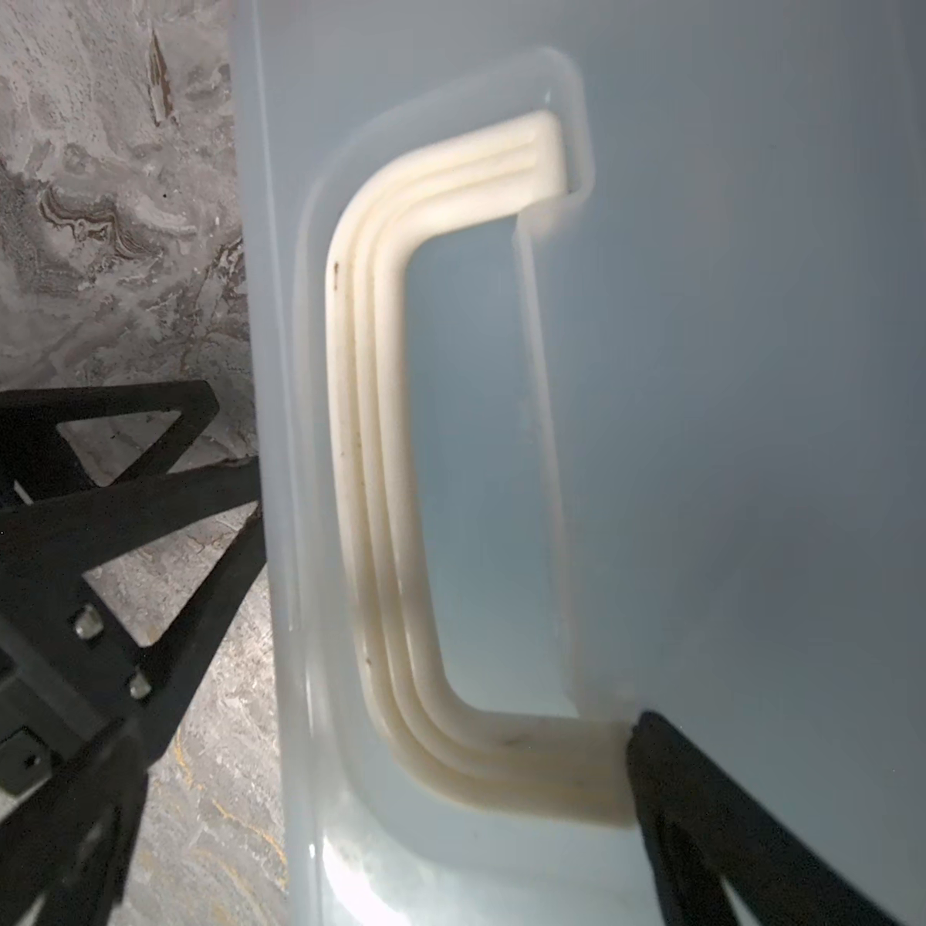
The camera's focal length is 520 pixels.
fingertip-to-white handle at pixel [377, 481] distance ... 4.7 centimeters
